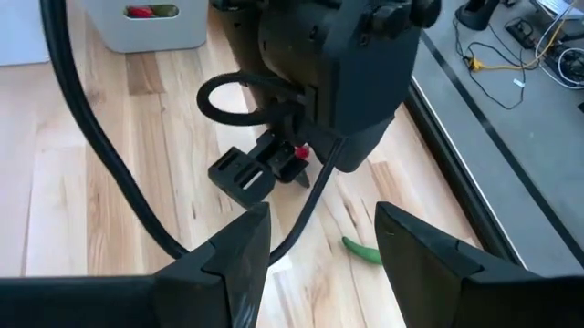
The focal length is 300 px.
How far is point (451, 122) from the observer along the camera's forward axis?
174.7cm

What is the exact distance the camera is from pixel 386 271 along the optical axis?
0.311ft

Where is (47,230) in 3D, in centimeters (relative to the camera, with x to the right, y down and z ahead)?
(-22.0, 5.8, 25.8)

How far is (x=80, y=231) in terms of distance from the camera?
0.263 meters

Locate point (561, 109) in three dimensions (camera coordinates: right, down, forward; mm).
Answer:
(1848, -392, 2032)

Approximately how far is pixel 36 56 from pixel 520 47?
2975 mm

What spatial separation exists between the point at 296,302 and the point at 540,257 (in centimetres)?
168.9

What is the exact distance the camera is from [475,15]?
2.252m

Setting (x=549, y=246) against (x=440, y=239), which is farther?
(x=549, y=246)

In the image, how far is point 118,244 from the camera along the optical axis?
0.265 meters

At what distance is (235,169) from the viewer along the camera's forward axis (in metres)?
0.240

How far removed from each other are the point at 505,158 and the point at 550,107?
732 mm

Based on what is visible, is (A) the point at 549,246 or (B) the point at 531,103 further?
(B) the point at 531,103

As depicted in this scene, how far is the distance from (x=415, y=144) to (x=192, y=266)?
385 millimetres

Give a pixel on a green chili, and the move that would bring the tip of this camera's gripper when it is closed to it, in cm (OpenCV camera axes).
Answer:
[362,251], offset (5.7, 6.8, 19.1)

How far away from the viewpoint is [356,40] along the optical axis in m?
0.122

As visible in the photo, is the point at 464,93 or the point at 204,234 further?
the point at 464,93

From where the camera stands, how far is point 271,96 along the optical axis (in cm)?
21.1
